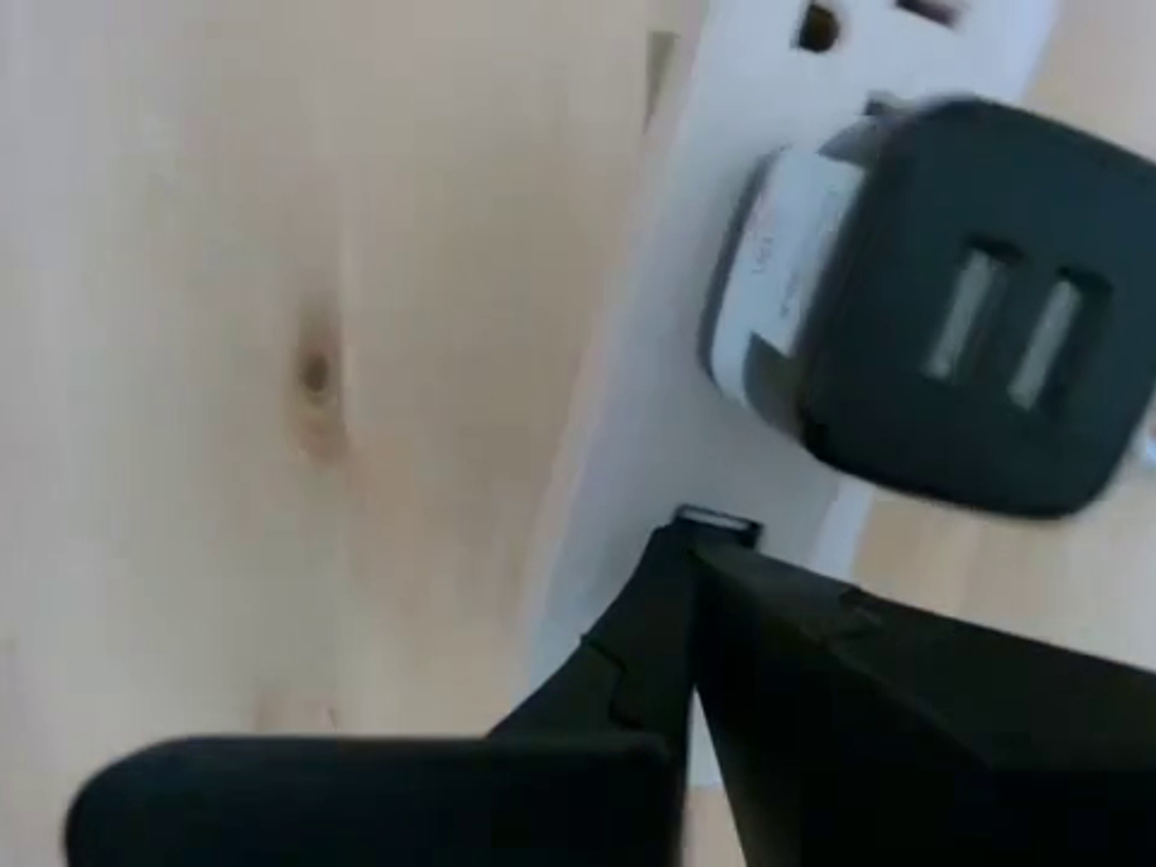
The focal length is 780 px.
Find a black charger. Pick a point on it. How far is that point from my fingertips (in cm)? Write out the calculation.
Where the fingertips would meet: pixel (686, 569), depth: about 10.9 cm
Black charger: pixel (969, 273), depth: about 8.2 cm
Ahead = object depth - fingertip depth = 8.2 - 10.9 = -2.7 cm
Right of the fingertips: about 2.7 cm
Down from the fingertips: about -3.6 cm
Straight-line distance = sqrt(ahead^2 + right^2 + down^2) = sqrt((-2.7)^2 + 2.7^2 + (-3.6)^2) = 5.2 cm
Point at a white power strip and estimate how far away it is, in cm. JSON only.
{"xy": [668, 449], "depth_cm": 11.1}
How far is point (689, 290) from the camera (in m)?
0.106
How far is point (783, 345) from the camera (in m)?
0.089
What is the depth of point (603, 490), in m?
0.111
